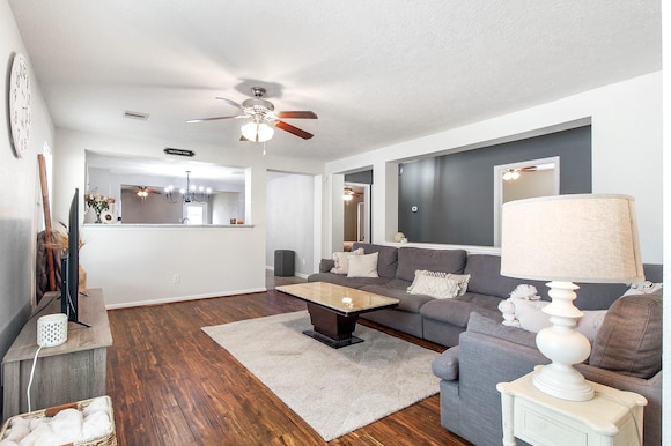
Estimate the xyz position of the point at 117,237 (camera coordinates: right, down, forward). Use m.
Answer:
(-3.08, 0.21, 4.71)

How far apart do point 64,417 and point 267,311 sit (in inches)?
129

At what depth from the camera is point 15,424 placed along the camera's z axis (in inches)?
52.7

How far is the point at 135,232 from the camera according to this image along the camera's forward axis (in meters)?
4.86

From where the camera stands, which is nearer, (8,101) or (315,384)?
(8,101)

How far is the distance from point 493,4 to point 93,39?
2.64m

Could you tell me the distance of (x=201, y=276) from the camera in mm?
5411

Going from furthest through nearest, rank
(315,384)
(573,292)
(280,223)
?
(280,223) > (315,384) > (573,292)

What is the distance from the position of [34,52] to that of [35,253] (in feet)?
5.47

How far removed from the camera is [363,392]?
240 centimetres

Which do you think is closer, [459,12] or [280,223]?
[459,12]

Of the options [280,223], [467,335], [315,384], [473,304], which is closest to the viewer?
[467,335]

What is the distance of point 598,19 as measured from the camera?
7.06 feet

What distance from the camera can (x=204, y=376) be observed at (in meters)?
2.67

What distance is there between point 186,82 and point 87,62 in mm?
733

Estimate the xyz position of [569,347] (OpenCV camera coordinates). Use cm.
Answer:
(85, 45, 123)

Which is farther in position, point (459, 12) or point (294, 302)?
point (294, 302)

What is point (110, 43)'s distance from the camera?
2386mm

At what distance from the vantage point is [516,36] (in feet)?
7.68

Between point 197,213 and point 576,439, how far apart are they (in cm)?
1221

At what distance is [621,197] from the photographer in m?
1.18

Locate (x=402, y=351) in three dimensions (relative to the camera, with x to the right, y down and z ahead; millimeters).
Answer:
(625, 1220, 3184)

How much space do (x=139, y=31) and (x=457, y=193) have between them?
5299 mm
